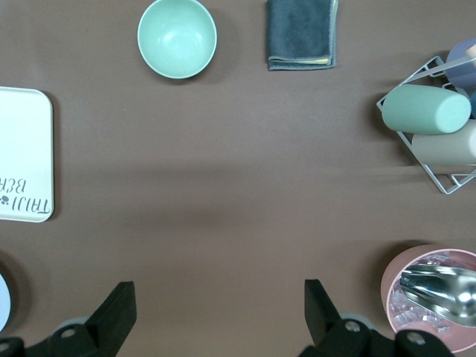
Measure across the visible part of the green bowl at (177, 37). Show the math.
Real span: about 13.9 cm
Edges: (137, 39), (217, 39)
Span in the image = 217 - 137 = 80 px
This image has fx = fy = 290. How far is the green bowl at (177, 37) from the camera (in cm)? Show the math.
Depth = focal length * real span / span in the image = 290 * 13.9 / 80 = 50.4 cm
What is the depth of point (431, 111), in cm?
40.0
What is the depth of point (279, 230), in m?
0.583
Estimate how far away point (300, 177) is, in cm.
56.5
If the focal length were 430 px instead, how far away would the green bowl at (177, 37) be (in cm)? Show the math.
Depth = focal length * real span / span in the image = 430 * 13.9 / 80 = 74.7 cm
